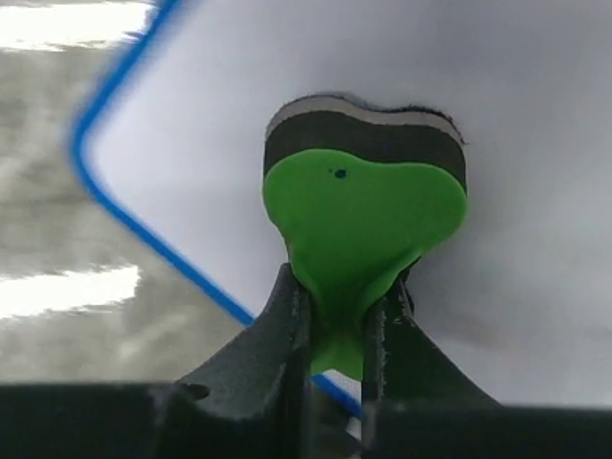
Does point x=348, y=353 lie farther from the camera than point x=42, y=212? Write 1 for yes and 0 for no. 0
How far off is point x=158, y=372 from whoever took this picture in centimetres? 20.6 centimetres
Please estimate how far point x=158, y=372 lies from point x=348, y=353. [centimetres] 9.4 centimetres
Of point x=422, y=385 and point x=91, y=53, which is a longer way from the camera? point x=91, y=53
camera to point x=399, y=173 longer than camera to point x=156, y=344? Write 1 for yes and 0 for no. 0
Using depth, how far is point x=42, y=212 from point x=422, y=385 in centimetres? 14.1 centimetres
